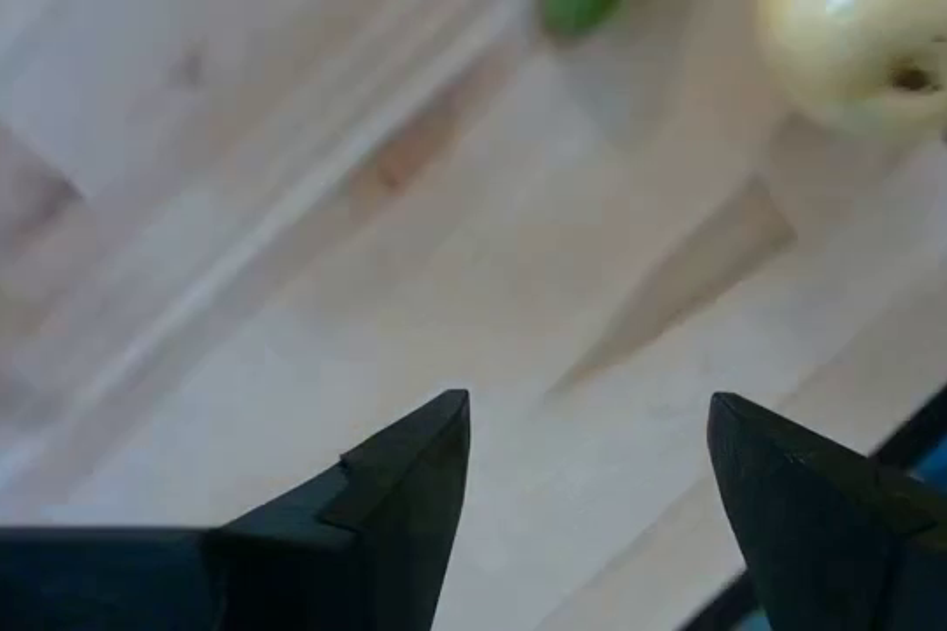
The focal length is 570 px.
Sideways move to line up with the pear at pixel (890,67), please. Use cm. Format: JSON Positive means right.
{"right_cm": 7.2}

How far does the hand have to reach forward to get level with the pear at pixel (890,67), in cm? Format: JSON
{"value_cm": 5.2}

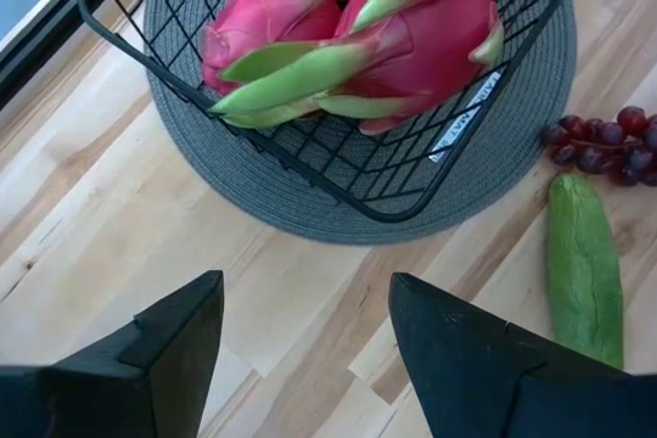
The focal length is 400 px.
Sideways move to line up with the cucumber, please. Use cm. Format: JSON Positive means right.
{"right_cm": 21.0}

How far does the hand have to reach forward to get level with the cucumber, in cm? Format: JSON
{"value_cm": 16.0}

